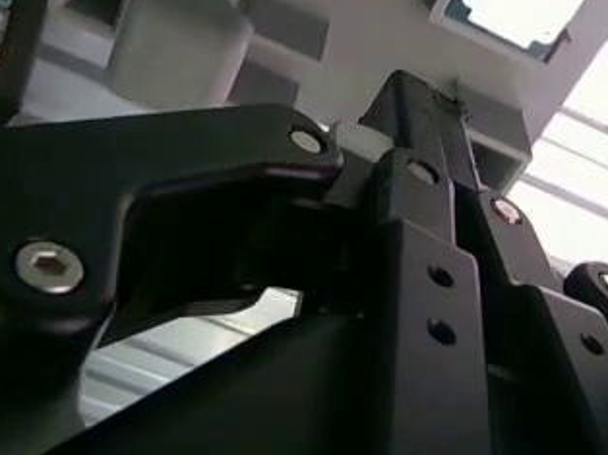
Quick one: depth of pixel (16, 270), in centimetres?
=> 7.1 cm
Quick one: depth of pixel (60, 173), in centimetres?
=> 8.5 cm
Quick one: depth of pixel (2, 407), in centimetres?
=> 7.2 cm
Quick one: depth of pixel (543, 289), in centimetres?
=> 10.0 cm
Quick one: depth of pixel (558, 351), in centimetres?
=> 8.9 cm
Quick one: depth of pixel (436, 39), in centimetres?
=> 31.5 cm
